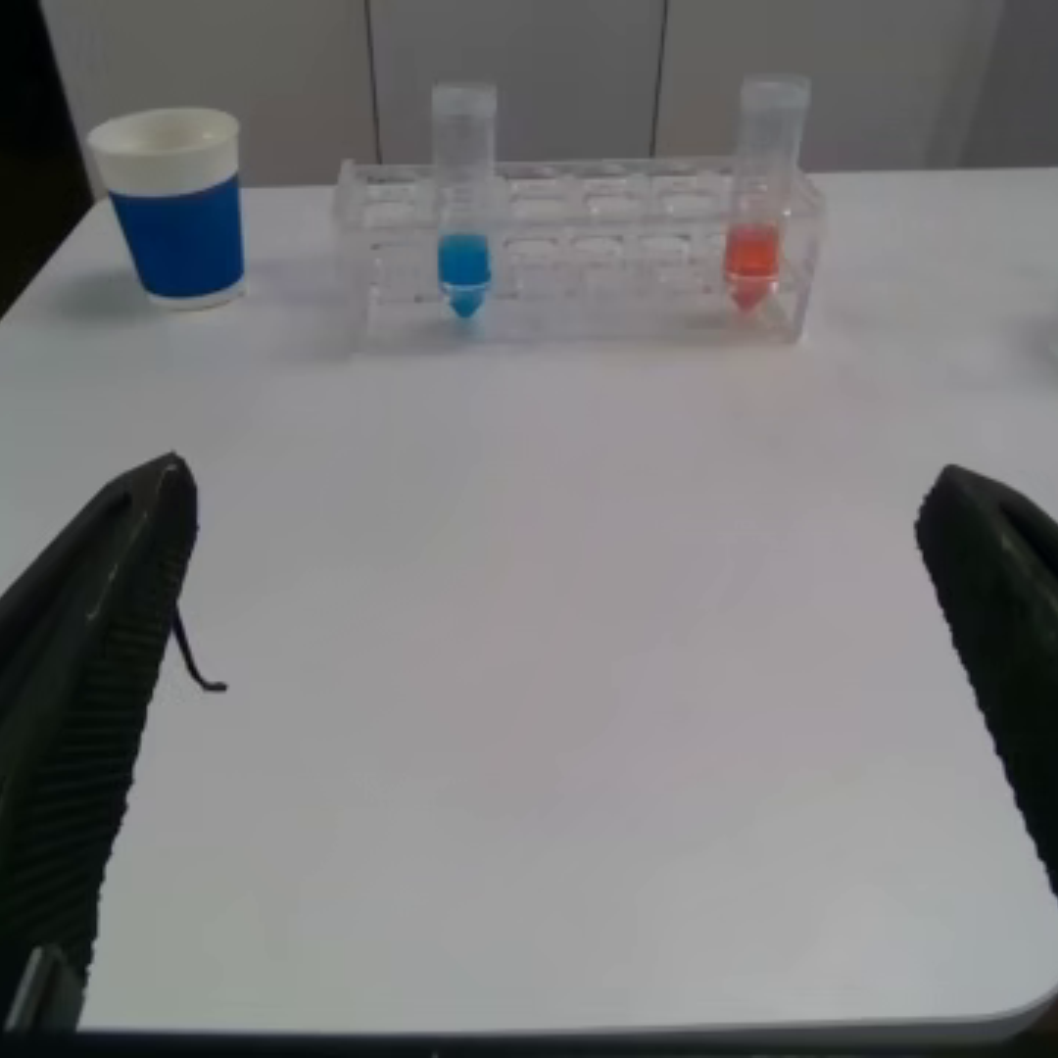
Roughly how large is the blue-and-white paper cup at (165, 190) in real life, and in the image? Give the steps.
Actual span: about 10.8 cm
Edges: (161, 109), (171, 306)
Span in the image = sqrt((171 - 161)^2 + (306 - 109)^2) = 197 px
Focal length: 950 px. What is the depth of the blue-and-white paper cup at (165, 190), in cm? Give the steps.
Distance from the camera = focal length * actual span / span in the image = 950 * 10.8 / 197 = 52.1 cm
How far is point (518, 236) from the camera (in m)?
0.472
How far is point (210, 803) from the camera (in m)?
0.287
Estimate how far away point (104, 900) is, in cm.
26.3
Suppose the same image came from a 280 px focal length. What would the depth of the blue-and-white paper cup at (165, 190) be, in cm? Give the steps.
Distance from the camera = focal length * actual span / span in the image = 280 * 10.8 / 197 = 15.4 cm
